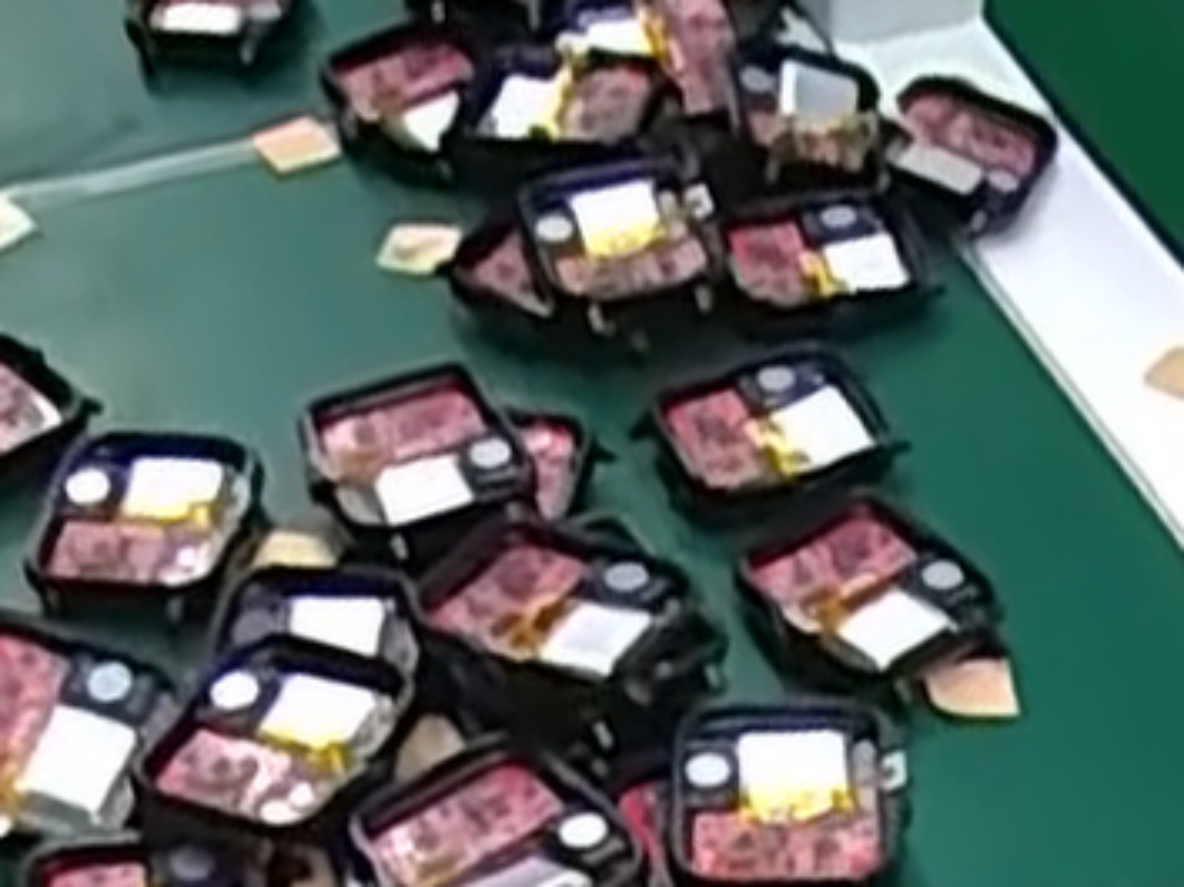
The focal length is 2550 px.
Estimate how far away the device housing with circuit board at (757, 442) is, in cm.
49.7
